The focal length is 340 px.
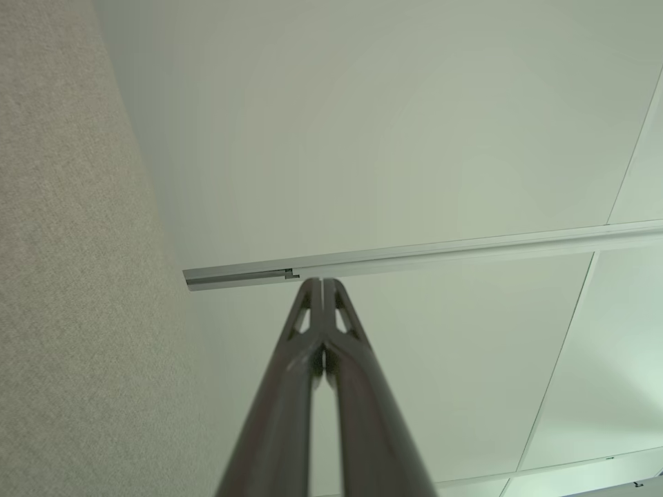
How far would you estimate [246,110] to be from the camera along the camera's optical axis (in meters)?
0.62

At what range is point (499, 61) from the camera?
2.027ft

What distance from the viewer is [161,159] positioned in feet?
2.10

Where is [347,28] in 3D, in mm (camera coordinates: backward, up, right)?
(-574, 368, 26)

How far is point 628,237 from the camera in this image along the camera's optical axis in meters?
0.83

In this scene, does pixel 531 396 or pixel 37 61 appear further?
pixel 531 396

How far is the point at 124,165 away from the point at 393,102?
1.591 ft

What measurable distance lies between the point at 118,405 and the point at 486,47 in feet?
2.43

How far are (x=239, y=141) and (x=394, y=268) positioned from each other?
446 millimetres

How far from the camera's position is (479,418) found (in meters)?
1.12

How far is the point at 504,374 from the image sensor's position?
1032 mm

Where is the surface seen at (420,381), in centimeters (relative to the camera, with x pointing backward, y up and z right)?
(-101.3, -40.5, 27.3)

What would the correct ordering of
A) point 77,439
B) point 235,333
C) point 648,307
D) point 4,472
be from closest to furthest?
point 4,472 < point 77,439 < point 235,333 < point 648,307

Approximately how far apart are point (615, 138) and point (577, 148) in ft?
0.27

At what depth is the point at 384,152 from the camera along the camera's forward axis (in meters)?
0.68

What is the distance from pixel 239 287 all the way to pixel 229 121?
0.38m

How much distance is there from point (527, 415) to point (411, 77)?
1165mm

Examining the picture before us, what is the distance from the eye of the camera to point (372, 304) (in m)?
0.86

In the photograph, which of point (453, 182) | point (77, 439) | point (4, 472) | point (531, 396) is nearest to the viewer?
point (4, 472)

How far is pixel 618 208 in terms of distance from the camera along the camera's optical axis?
78.4cm

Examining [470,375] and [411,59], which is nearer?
[411,59]

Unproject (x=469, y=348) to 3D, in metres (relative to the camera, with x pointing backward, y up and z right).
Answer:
(-0.967, -0.291, 0.401)

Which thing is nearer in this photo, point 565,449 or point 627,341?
point 627,341
